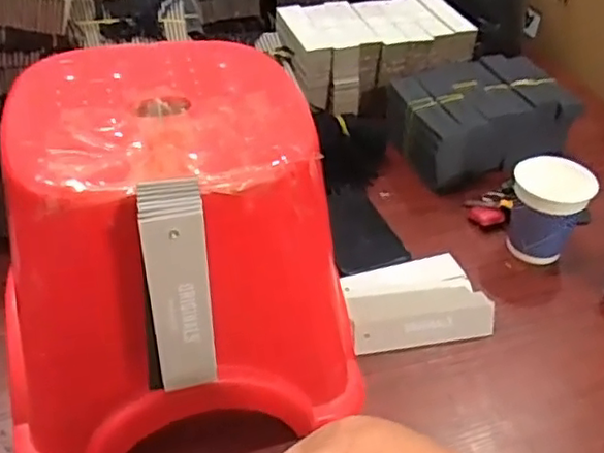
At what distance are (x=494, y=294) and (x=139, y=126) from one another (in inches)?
15.11

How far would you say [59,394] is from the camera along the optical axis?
0.455 m

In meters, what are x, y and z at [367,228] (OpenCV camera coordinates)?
(0.073, 0.002, 0.751)

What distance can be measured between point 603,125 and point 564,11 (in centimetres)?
20.5

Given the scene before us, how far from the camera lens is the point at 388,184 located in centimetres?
76.3

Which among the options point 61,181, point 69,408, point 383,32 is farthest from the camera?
point 383,32

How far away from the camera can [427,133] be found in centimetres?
71.3

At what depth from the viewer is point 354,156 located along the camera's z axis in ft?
2.523

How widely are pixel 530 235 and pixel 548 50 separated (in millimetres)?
522

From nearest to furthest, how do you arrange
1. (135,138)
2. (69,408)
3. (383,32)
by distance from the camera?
(135,138), (69,408), (383,32)

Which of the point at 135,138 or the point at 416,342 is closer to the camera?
the point at 135,138

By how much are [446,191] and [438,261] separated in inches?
4.44

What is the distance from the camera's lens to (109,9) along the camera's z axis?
62.2 centimetres

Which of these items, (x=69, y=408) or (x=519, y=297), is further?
(x=519, y=297)

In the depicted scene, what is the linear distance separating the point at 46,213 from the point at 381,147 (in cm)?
47.4

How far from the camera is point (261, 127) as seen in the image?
0.430 metres

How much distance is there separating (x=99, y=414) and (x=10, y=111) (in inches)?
8.22

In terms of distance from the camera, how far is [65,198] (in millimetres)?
372

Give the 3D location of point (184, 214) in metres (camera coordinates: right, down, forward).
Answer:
(-0.059, -0.006, 0.338)

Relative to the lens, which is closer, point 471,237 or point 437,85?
point 471,237

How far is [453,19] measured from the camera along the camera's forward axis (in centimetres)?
86.5

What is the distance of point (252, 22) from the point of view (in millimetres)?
1003

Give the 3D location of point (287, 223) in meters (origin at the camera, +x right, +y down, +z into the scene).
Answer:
(-0.009, -0.002, 0.414)
